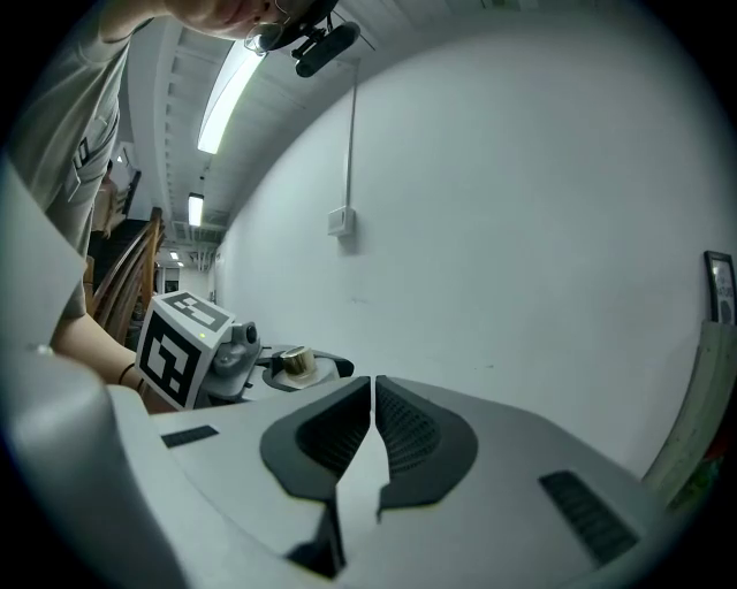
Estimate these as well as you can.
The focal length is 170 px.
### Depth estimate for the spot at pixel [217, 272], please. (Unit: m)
The camera is 2.76 metres from the spot at pixel [217, 272].

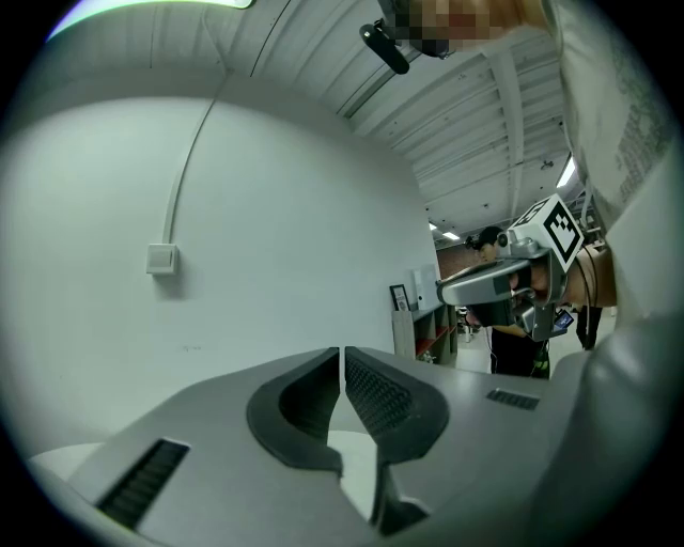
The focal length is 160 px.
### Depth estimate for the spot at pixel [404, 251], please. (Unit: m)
The camera is 1.14 metres from the spot at pixel [404, 251].

